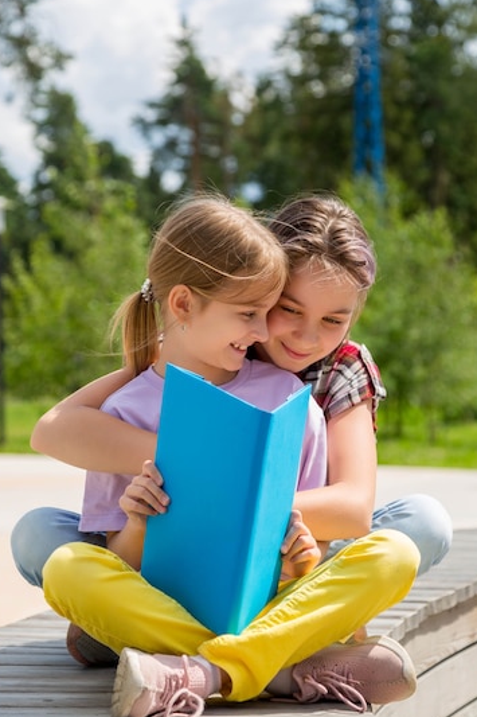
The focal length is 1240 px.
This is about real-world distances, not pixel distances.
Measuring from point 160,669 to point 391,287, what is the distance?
13111 mm

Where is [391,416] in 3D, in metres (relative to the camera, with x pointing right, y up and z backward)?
(2.15, -0.81, -17.47)

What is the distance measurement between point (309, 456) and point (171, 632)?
1.64 ft

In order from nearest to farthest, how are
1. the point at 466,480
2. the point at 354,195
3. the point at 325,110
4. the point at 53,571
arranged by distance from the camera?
the point at 53,571 < the point at 466,480 < the point at 354,195 < the point at 325,110

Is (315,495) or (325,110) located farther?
(325,110)

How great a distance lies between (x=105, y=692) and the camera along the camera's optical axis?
2697mm

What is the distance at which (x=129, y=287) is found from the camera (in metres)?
15.1

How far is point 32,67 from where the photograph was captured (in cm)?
1991

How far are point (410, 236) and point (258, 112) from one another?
23.0 meters

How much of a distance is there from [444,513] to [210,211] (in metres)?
1.00

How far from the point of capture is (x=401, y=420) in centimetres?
1623

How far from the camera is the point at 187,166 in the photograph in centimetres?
3766

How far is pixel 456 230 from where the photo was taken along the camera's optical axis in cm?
3181

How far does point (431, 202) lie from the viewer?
33.2 metres

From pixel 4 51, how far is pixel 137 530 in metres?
18.4

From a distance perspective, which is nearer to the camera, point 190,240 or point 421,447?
point 190,240

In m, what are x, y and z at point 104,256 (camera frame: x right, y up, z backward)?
(-1.67, 1.27, -15.43)

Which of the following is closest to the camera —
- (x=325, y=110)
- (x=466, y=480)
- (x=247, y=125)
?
(x=466, y=480)

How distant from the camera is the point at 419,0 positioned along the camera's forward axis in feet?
105

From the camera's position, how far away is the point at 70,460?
2740mm

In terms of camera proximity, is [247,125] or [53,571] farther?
[247,125]

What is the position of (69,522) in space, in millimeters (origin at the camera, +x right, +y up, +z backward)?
(-402, -389, -2958)

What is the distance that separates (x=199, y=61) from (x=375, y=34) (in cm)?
1178
